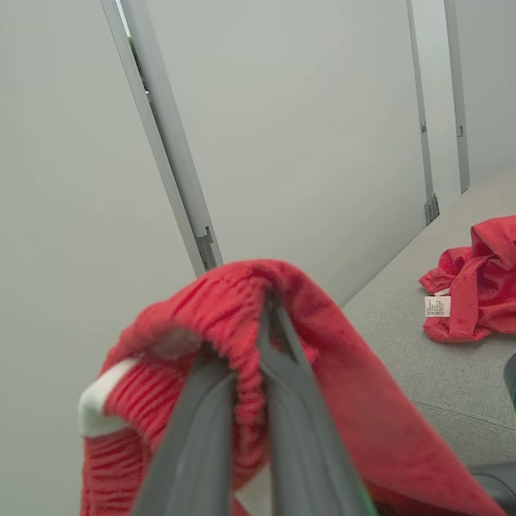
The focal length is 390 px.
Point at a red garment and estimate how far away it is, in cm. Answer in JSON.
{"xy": [506, 275], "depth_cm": 44.5}
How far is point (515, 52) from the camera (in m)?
1.18
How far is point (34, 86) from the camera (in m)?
0.51
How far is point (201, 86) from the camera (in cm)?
71.0
